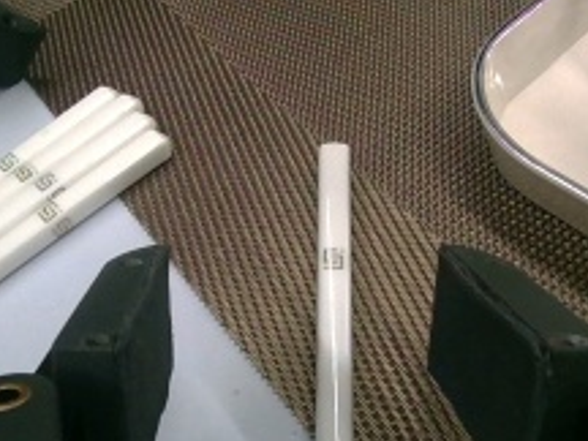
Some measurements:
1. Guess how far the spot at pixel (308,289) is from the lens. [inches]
5.1
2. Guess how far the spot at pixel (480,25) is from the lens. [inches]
6.9
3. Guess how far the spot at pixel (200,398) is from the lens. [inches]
4.6
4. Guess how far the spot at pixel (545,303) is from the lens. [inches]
3.0
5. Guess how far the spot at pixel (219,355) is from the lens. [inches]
4.8
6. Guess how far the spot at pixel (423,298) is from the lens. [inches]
5.0
